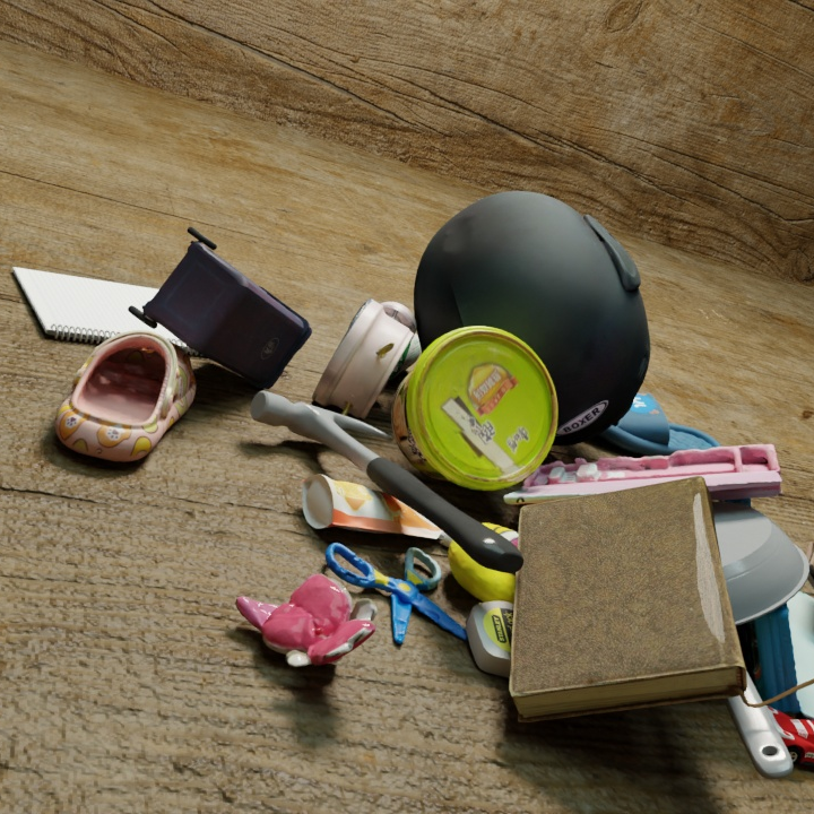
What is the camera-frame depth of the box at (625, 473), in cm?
93.0
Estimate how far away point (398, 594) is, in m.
0.755
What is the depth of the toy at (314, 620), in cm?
64.4
